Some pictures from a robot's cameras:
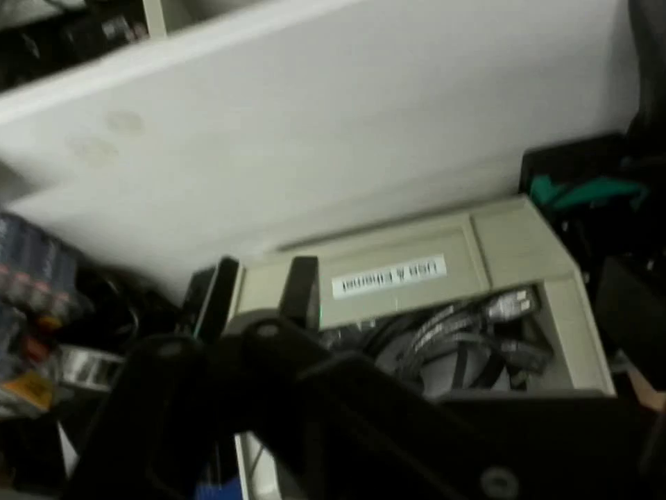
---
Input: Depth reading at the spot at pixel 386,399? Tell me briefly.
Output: The range from the camera to the spot at pixel 386,399 is 0.084 m.
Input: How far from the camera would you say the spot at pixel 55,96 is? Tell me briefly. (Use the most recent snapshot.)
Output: Looking through the camera, the spot at pixel 55,96 is about 0.296 m away.
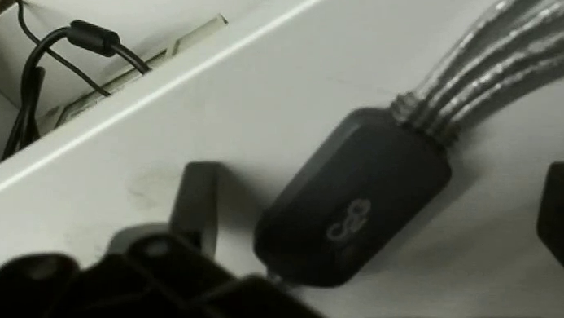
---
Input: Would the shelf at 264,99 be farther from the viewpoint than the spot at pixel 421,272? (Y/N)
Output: N
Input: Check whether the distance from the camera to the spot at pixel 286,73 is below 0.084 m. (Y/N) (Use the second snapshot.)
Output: N
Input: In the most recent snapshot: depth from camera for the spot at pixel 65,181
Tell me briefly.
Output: The spot at pixel 65,181 appears at a camera distance of 0.167 m.
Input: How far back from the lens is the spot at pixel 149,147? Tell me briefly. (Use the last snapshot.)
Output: The spot at pixel 149,147 appears at a camera distance of 0.162 m.
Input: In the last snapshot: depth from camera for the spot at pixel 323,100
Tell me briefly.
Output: The spot at pixel 323,100 appears at a camera distance of 0.156 m.
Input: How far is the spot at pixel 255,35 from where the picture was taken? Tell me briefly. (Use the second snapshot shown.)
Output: The range from the camera to the spot at pixel 255,35 is 0.147 m.
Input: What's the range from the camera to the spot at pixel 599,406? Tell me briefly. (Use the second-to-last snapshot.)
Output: The spot at pixel 599,406 appears at a camera distance of 0.088 m.
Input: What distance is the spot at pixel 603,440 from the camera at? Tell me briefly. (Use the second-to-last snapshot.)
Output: The camera sees the spot at pixel 603,440 at a depth of 0.080 m.
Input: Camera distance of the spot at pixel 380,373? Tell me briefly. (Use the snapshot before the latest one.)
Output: The camera sees the spot at pixel 380,373 at a depth of 0.091 m.
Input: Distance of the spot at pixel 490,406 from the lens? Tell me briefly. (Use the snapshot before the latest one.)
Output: Relative to the camera, the spot at pixel 490,406 sits at a depth of 0.090 m.
